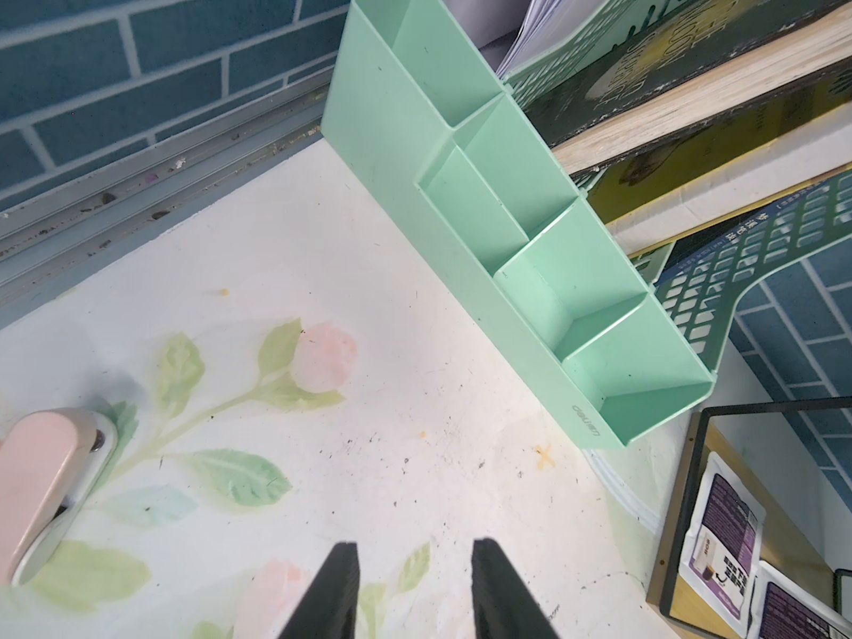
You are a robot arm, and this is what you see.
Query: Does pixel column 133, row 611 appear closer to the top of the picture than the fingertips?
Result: no
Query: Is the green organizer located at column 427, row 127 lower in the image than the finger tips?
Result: no
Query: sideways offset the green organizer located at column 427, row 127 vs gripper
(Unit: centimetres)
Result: 0.8 centimetres right
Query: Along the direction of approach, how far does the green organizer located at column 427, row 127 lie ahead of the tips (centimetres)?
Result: 17.8 centimetres
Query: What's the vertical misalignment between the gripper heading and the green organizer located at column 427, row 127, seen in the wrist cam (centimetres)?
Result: 9.9 centimetres up
